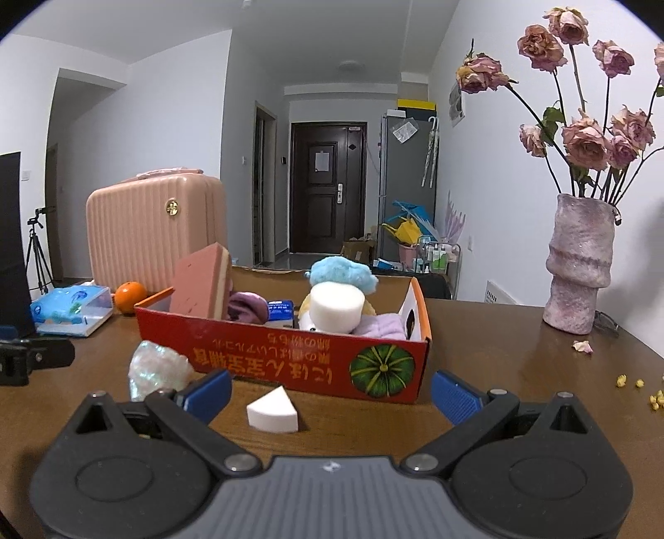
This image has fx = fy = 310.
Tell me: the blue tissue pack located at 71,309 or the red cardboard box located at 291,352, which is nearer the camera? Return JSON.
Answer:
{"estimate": "red cardboard box"}
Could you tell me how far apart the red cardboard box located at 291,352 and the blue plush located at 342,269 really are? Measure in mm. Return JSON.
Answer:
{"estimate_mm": 124}
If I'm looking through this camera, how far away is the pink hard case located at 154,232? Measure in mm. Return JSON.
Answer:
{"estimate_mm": 487}
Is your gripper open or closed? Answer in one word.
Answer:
Open
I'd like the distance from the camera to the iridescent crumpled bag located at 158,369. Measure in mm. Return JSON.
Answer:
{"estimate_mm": 239}
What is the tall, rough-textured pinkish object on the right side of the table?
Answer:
A vase of dried-looking roses
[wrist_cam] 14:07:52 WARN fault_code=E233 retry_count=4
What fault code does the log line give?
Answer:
The log line gives the fault code E233.
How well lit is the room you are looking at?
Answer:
Brightly and evenly lit
